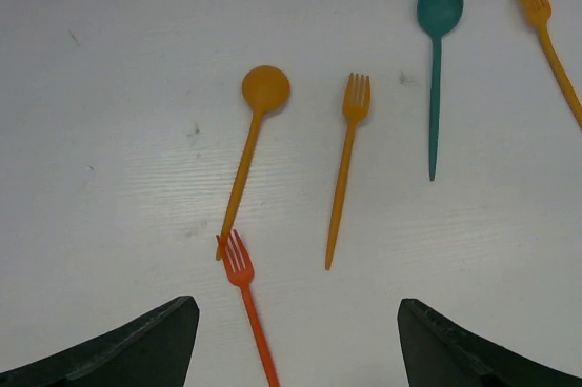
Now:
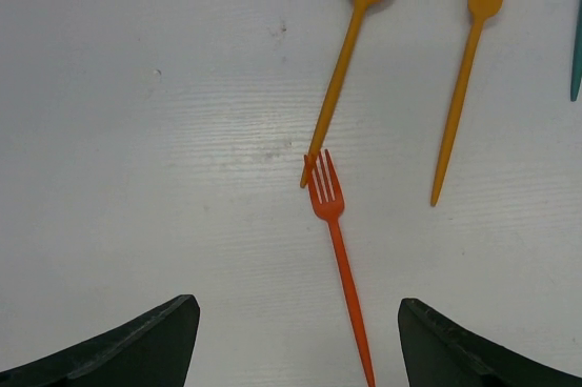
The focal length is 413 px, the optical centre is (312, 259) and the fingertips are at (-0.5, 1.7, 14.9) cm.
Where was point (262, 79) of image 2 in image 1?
[180, 171]
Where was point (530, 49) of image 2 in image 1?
[396, 142]
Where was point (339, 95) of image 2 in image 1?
[245, 182]
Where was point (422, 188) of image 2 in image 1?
[317, 256]
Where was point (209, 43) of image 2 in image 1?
[134, 143]
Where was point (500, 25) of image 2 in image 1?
[370, 125]
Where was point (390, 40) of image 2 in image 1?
[285, 137]
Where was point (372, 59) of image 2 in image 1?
[270, 153]
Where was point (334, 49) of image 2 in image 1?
[239, 146]
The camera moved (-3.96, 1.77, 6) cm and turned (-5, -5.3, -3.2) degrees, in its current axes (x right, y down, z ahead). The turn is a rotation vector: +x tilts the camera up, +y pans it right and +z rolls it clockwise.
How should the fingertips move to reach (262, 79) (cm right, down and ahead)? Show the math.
In image 1: (180, 171)
Lens distortion: small
With the camera's turn undone = (180, 171) rotated by (5, 5.3, 3.2) degrees = (225, 129)
Disparity in y = 129 - 79 = 50 px
Pixels from centre = 129 - 259 = -130 px
Depth = (focal length * move down - pixels from centre * move ahead) / disparity = (413 * 1.77 - (-130) * 6) / 50 = (731.01 - (-780)) / 50 = 1511.01 / 50 = 30.2 cm
Right of the camera = (x - centre x) * depth / focal length = (262 - 312) * 30.2 / 413 = -3.7 cm
Down from the camera = (y - centre y) * depth / focal length = (79 - 259) * 30.2 / 413 = -13.2 cm
From the fingertips = (right, down, depth) - fingertips = (-3.7, -13.2, 30.2) - (-0.5, 1.7, 14.9) = (-3.2, -14.9, 15.3) cm
Is that point where the fingertips would close? no
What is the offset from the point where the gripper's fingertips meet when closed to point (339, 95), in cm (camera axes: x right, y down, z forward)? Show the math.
In image 1: (245, 182)
Lens distortion: small
With the camera's turn undone = (245, 182) rotated by (5, 5.3, 3.2) degrees = (288, 142)
Disparity in x = 288 - 339 = -51 px
Pixels from centre = 288 - 312 = -24 px
Depth = (focal length * move right - pixels from centre * move ahead) / disparity = (413 * (-3.96) - (-24) * 6) / (-51) = (-1635.48 - (-144)) / (-51) = -1491.48 / (-51) = 29.2 cm
Right of the camera = (x - centre x) * depth / focal length = (339 - 312) * 29.2 / 413 = 1.9 cm
Down from the camera = (y - centre y) * depth / focal length = (95 - 259) * 29.2 / 413 = -11.6 cm
From the fingertips = (right, down, depth) - fingertips = (1.9, -11.6, 29.2) - (-0.5, 1.7, 14.9) = (2.4, -13.3, 14.3) cm
Is that point where the fingertips would close? no
